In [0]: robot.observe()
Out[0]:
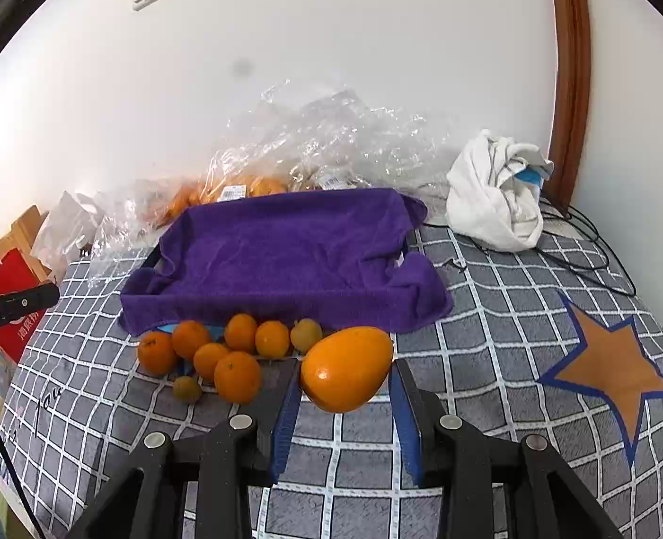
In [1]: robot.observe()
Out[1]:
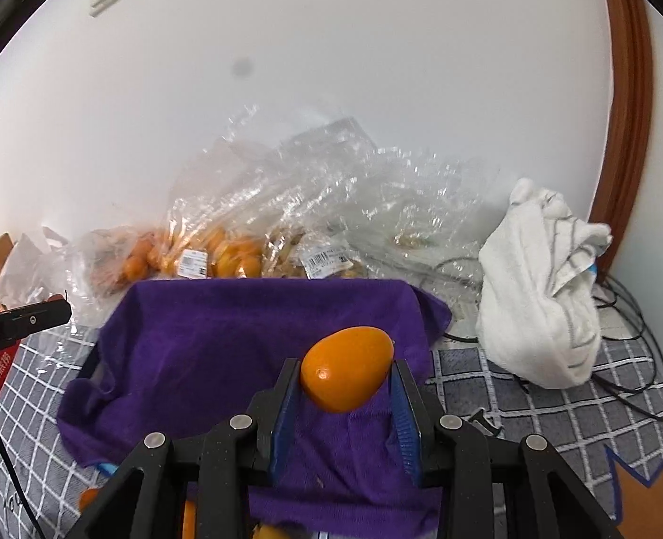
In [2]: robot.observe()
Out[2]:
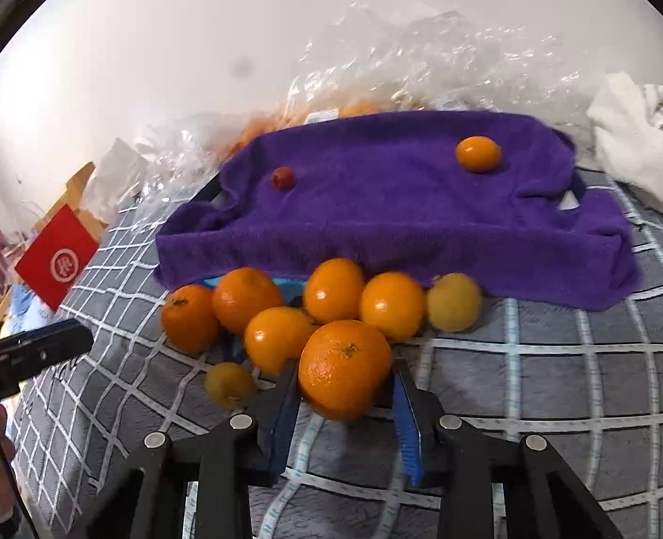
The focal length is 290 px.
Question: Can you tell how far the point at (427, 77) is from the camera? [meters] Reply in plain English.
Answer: The point at (427, 77) sits about 0.311 meters away.

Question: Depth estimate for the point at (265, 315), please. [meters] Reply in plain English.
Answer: 0.134 meters, roughly.

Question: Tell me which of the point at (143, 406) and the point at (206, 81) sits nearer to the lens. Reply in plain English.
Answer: Looks like the point at (143, 406).

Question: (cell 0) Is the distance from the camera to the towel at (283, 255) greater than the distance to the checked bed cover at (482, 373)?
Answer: Yep

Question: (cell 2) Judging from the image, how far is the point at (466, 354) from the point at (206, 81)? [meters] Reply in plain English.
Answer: I get 0.615 meters.

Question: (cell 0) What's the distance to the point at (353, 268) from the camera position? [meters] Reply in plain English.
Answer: Approximately 0.317 meters.

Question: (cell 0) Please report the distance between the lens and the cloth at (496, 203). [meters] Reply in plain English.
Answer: The camera is 0.291 meters from the cloth at (496, 203).

